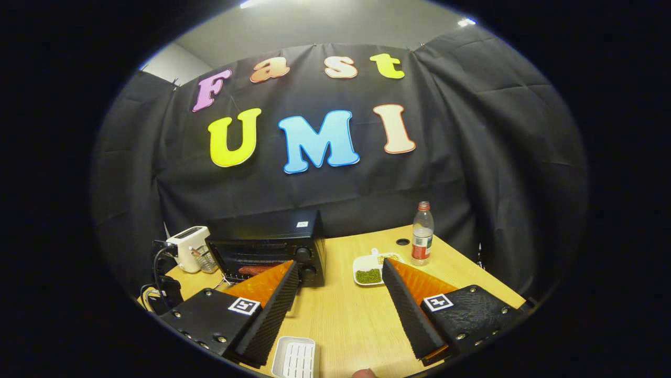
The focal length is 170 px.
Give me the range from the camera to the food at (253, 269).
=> It's roughly 15 in from the lens.
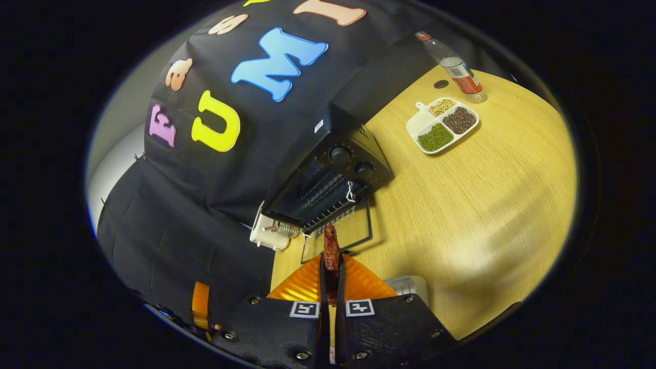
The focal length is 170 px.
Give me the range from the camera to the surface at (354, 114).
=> It's roughly 22 in from the lens.
